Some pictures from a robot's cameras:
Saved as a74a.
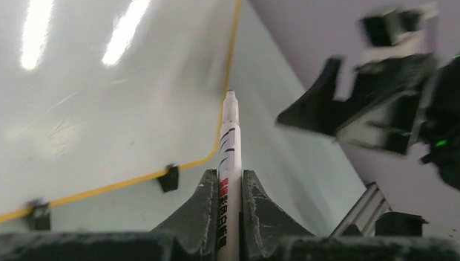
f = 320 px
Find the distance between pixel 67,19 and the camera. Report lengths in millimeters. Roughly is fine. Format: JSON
{"value_mm": 233}

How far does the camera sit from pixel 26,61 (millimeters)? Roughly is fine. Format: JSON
{"value_mm": 226}

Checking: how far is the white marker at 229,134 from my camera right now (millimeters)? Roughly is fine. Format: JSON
{"value_mm": 149}

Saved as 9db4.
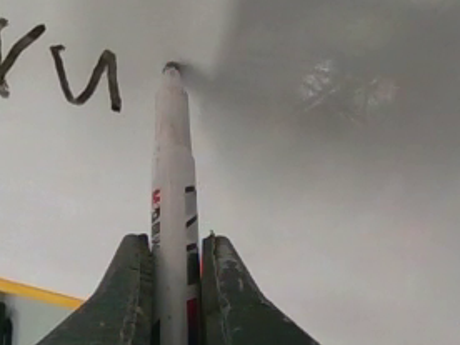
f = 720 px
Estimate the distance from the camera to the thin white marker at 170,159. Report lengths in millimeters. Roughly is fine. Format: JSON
{"value_mm": 153}

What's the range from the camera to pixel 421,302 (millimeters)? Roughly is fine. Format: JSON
{"value_mm": 222}

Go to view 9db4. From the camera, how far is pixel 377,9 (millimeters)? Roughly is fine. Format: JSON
{"value_mm": 163}

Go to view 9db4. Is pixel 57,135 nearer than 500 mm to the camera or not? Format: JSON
{"value": true}

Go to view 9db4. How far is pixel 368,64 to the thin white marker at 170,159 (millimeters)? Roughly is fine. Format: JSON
{"value_mm": 55}

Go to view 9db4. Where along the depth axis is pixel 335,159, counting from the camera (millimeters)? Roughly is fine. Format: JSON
{"value_mm": 192}

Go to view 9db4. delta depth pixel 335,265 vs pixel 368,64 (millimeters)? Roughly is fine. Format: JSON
{"value_mm": 46}

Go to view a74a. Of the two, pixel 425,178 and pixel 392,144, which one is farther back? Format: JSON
{"value": "pixel 425,178"}

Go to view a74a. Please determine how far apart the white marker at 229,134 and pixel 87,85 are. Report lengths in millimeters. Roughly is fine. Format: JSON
{"value_mm": 174}

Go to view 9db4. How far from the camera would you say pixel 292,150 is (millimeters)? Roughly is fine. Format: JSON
{"value_mm": 193}

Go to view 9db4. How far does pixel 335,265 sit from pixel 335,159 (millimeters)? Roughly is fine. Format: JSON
{"value_mm": 41}

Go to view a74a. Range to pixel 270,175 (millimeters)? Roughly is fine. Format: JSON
{"value_mm": 559}

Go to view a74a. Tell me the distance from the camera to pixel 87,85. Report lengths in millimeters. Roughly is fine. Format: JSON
{"value_mm": 270}

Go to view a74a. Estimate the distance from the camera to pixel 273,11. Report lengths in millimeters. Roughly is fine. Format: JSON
{"value_mm": 885}

